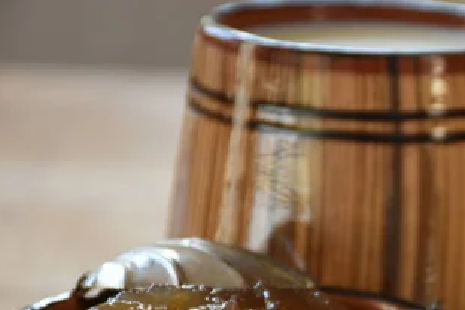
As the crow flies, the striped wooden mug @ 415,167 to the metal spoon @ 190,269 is 69 mm.
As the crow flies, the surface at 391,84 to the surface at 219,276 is 68 mm.
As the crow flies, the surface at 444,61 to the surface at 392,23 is 69 mm.
